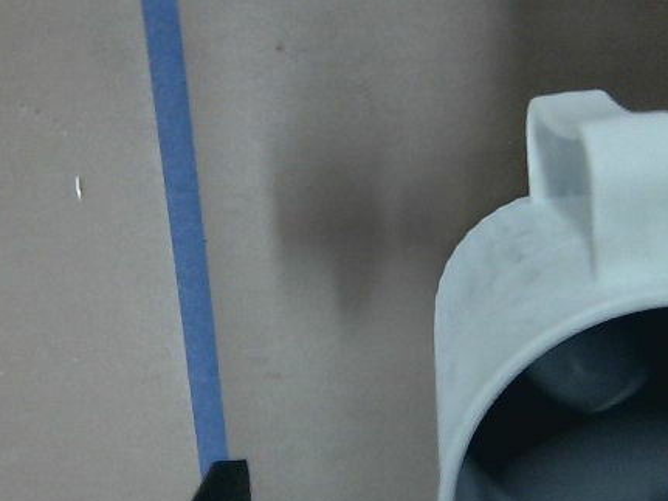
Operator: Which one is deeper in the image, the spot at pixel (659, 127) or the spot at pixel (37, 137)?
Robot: spot at pixel (37, 137)
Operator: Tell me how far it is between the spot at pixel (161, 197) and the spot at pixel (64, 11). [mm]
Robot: 57
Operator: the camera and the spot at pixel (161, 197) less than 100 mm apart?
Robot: No.
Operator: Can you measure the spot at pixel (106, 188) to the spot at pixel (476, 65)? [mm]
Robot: 114
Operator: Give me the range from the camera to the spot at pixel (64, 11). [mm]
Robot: 203
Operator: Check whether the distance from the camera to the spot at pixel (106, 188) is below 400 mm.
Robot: Yes.
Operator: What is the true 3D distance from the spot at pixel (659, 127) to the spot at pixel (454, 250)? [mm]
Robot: 94
